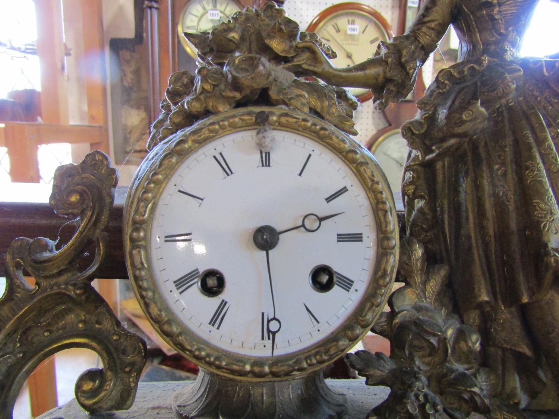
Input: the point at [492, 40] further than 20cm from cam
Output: yes
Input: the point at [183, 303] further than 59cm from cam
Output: no
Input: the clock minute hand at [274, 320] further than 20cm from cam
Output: yes
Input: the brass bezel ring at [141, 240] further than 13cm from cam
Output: yes
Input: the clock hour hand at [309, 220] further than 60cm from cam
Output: no
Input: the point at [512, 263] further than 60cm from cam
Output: no
